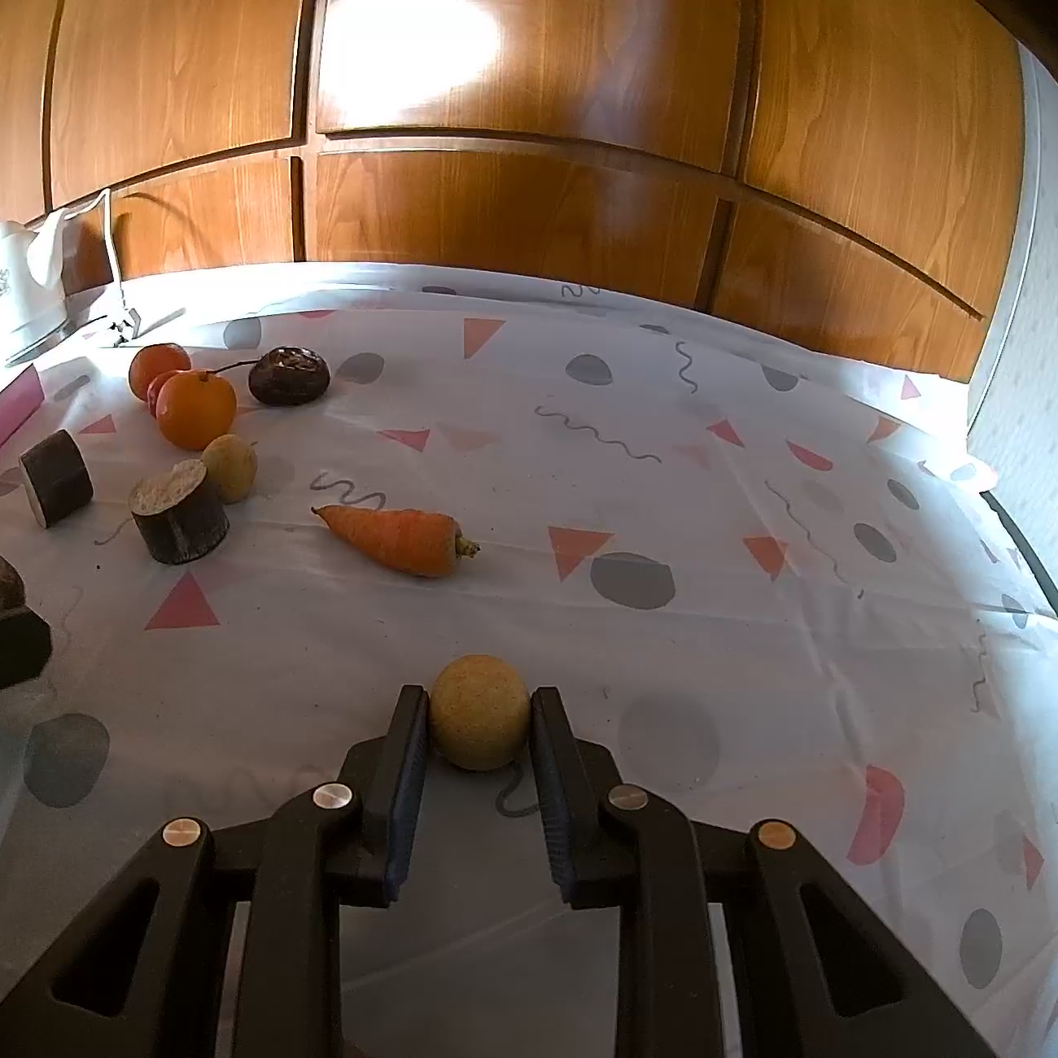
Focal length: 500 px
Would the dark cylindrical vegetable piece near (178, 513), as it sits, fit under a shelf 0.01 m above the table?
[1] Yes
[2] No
2
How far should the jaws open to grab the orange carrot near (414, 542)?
0.019 m.
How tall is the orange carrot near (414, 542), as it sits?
0.015 m.
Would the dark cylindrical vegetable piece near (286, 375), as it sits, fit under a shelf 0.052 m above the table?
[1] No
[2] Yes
2
